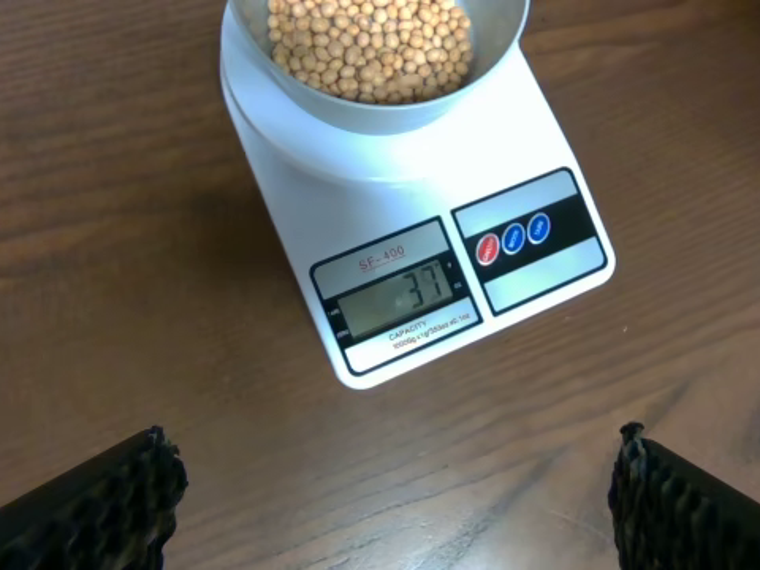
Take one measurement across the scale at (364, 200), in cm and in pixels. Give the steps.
True size ≈ 15.1 cm
Opposite edges: (266, 205), (550, 109)
Size in pixels = sqrt((550 - 266)^2 + (205 - 109)^2) = 300 px
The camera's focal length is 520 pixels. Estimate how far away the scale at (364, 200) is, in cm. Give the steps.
Distance from the camera = focal length * true size / size in pixels = 520 * 15.1 / 300 = 26.2 cm
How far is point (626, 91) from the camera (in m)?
0.299
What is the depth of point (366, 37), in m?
0.224
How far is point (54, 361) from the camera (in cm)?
23.4
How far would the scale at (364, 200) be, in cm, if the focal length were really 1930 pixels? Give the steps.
Distance from the camera = focal length * true size / size in pixels = 1930 * 15.1 / 300 = 97.1 cm
